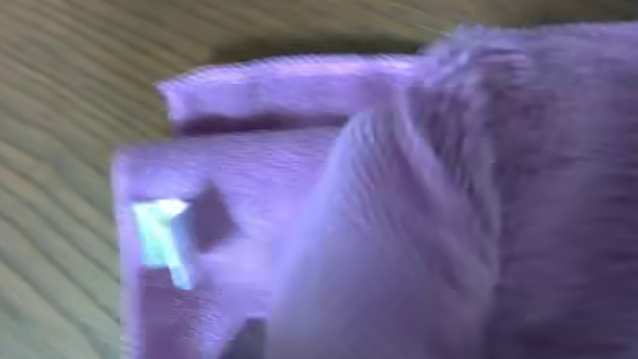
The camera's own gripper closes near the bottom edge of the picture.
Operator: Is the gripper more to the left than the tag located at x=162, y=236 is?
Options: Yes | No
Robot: No
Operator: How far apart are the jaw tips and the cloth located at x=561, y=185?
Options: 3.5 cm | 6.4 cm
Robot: 6.4 cm
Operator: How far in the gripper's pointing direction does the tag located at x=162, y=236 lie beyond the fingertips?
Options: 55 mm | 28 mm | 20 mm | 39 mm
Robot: 55 mm
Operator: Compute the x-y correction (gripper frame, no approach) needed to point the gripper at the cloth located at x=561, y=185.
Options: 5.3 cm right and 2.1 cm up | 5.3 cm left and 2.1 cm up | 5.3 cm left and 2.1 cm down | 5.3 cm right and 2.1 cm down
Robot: 5.3 cm right and 2.1 cm up
